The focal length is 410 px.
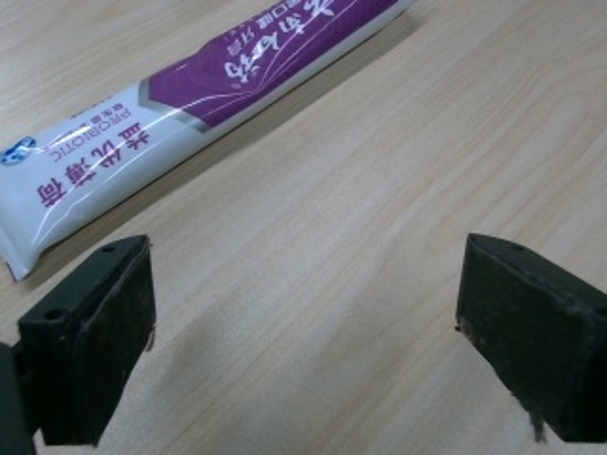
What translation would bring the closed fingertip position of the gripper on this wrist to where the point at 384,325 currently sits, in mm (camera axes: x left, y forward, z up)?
(-22, 10, -21)

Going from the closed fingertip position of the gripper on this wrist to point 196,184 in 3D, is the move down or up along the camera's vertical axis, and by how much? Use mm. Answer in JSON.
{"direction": "up", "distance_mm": 23}

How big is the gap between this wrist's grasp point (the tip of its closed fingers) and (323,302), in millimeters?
20

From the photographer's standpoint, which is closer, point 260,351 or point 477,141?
point 260,351

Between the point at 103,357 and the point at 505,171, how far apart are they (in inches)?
5.73

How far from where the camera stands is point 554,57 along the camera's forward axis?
0.190m

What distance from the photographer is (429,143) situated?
16.0 cm

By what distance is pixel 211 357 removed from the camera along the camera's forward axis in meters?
0.115

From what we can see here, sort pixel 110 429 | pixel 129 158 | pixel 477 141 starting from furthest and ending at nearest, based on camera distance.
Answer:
pixel 477 141 > pixel 129 158 > pixel 110 429

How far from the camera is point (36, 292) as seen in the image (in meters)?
0.120

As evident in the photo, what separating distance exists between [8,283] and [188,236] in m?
0.057

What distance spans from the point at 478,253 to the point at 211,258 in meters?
0.078

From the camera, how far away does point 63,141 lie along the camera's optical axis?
0.130 metres

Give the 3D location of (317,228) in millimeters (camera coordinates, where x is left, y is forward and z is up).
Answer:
(-4, 138, 0)

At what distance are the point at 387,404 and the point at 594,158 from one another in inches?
4.88

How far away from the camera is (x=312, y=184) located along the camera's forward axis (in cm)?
14.7

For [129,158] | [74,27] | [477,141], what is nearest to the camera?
[129,158]

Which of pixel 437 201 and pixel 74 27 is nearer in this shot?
pixel 437 201

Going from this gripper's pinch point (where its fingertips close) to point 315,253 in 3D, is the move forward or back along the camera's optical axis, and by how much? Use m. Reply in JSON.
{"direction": "forward", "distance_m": 0.020}

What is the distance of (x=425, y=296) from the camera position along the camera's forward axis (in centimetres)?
12.9

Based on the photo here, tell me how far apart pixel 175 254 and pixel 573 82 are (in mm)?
179

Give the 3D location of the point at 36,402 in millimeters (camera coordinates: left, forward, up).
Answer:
(42, 61, -27)

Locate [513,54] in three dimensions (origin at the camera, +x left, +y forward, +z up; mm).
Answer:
(-93, 190, 78)

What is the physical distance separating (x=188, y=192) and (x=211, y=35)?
0.087 m

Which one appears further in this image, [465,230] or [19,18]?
[19,18]

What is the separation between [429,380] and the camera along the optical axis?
11.6 cm

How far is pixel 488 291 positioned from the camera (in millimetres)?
86
